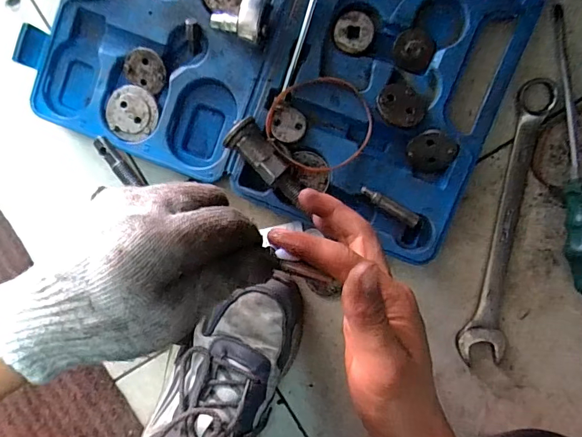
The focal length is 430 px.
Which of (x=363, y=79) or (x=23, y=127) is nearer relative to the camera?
(x=363, y=79)

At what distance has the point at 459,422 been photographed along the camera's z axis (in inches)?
16.07

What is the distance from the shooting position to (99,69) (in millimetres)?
405

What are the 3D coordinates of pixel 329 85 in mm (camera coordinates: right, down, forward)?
(33, -116, 377)

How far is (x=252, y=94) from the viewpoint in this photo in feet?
1.26

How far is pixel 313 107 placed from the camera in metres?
0.39

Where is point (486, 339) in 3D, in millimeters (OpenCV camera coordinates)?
(177, 110, 392)

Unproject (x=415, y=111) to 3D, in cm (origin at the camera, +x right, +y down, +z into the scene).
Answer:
(10.3, -8.9, 36.1)

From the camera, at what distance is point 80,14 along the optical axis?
39.6 centimetres

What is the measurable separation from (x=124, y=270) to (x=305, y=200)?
12.5 centimetres

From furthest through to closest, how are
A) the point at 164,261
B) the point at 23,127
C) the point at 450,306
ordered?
the point at 23,127, the point at 450,306, the point at 164,261

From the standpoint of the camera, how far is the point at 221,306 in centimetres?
38.2

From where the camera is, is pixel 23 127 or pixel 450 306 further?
pixel 23 127

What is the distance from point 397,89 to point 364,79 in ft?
0.10

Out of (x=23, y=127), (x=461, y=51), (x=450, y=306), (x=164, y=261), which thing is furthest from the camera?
(x=23, y=127)

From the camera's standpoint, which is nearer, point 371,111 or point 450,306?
point 371,111

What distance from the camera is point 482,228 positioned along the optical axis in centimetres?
39.5

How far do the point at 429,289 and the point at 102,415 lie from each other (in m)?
0.35

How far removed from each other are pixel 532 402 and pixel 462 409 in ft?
0.21

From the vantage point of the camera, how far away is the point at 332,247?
0.24 meters

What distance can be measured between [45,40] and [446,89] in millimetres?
359

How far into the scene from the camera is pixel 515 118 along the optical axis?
38.1 centimetres

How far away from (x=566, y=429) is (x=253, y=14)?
464mm
